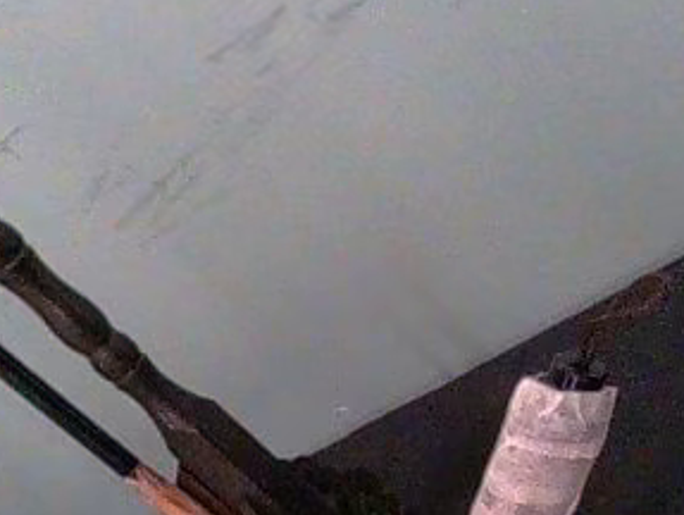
Query: What's the z-distance of pixel x=156, y=449 from the camera? I need it in meters.
Result: 0.530
Query: Which is further into the scene, pixel x=656, y=82 or pixel x=141, y=489?
Result: pixel x=656, y=82
Query: Compare the depth of pixel x=280, y=361 and pixel x=556, y=118; which is closer to the camera?
Result: pixel x=556, y=118
Query: does pixel x=601, y=211 sit further than 0.54 m away from the lens
Result: nope
Query: How far off is pixel x=103, y=220 from whoever took this picture? I need it in meters.
Result: 0.445
Query: Please give distance of pixel x=156, y=449 from pixel x=141, y=489. I need it in meters.
Result: 0.285
Query: What's the as-the-crow-flies distance from pixel x=601, y=211 to pixel x=556, y=118? I need it in meters.
Result: 0.046
